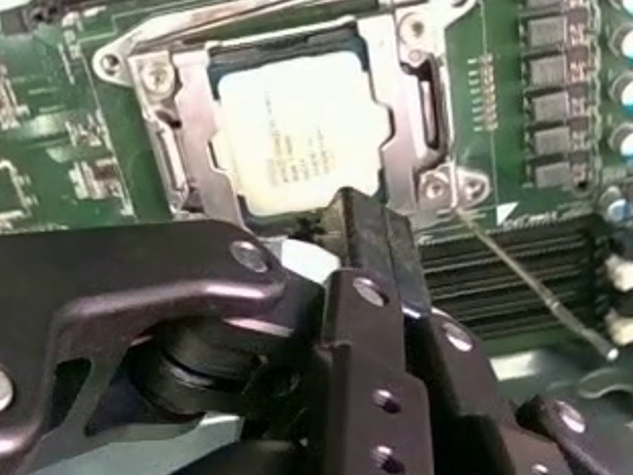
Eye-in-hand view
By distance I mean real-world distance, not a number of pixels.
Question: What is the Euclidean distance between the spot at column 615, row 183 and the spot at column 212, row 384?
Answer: Approx. 17.3 cm.

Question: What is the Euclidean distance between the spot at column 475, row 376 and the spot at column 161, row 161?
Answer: Approx. 13.7 cm.

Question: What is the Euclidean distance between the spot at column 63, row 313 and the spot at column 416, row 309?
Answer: Approx. 6.1 cm.

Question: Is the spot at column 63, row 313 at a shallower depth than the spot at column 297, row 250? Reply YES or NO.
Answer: YES.

